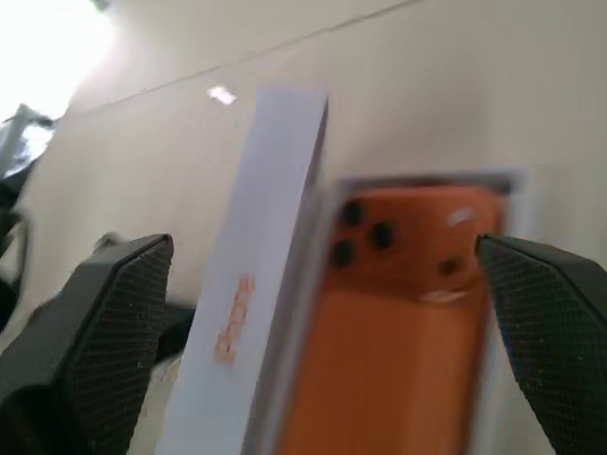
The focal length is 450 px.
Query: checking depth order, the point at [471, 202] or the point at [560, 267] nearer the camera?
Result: the point at [560, 267]
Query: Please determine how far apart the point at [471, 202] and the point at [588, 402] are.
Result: 4.2 inches
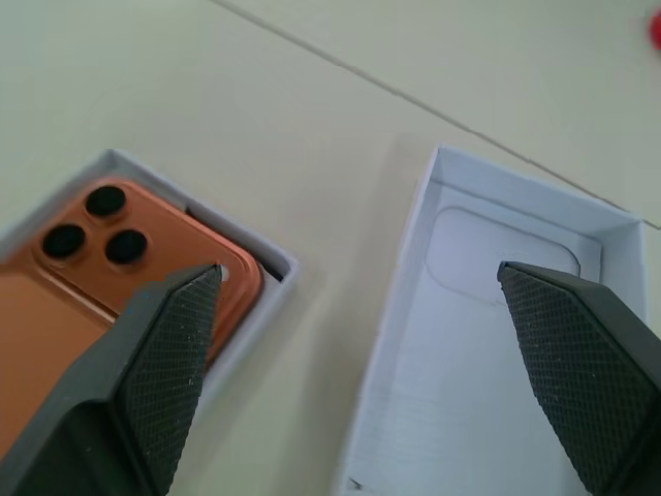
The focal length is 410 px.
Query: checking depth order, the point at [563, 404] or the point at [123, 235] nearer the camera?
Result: the point at [563, 404]
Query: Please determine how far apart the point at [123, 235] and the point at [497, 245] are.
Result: 6.4 inches
